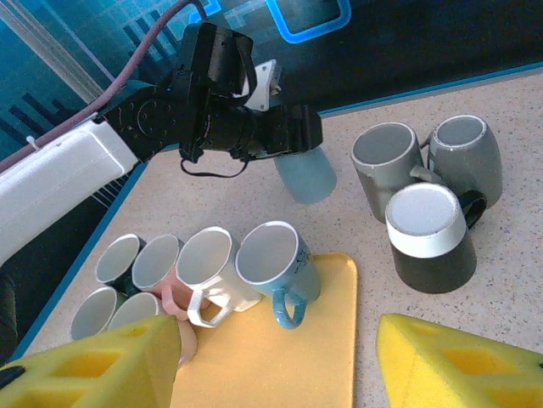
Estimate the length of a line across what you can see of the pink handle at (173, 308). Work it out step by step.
Real size ≈ 4.5 cm
Opposite edges: (162, 289), (180, 320)
Size in the image = √((180 − 162)² + (320 − 289)²) = 36 px
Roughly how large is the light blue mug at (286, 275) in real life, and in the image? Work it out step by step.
Real size ≈ 11.4 cm
Opposite edges: (250, 233), (310, 303)
Size in the image = √((310 − 250)² + (303 − 233)²) = 92 px
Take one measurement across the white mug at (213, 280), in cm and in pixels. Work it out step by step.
Real size ≈ 11.2 cm
Opposite edges: (194, 235), (228, 314)
Size in the image = √((228 − 194)² + (314 − 235)²) = 86 px
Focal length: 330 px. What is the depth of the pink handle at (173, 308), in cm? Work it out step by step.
Depth = focal length × real size / size in the image = 330 × 4.5 / 36 = 41.2 cm
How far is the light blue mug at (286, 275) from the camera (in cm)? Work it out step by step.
Depth = focal length × real size / size in the image = 330 × 11.4 / 92 = 40.9 cm
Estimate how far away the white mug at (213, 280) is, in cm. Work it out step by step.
Depth = focal length × real size / size in the image = 330 × 11.2 / 86 = 43.0 cm
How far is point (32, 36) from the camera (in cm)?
74.4
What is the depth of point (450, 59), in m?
0.557
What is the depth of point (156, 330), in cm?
7.8
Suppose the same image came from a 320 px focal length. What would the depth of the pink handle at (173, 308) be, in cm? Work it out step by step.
Depth = focal length × real size / size in the image = 320 × 4.5 / 36 = 40.0 cm
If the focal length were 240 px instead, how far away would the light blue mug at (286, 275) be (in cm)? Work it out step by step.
Depth = focal length × real size / size in the image = 240 × 11.4 / 92 = 29.7 cm
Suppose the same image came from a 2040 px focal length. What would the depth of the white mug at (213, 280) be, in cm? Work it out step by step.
Depth = focal length × real size / size in the image = 2040 × 11.2 / 86 = 265.7 cm
